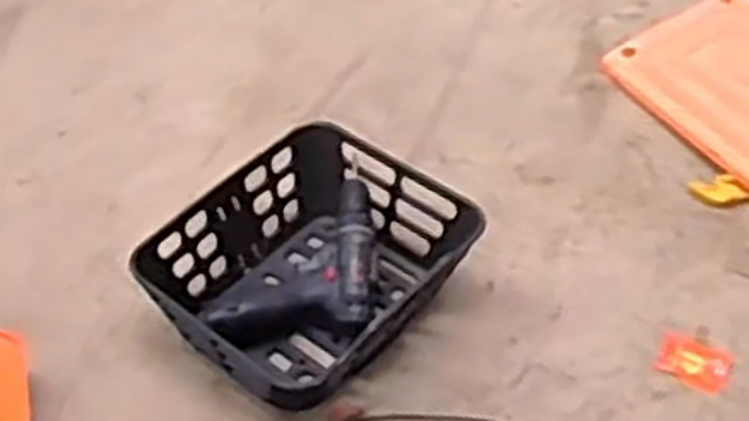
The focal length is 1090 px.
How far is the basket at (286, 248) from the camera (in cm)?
120.5
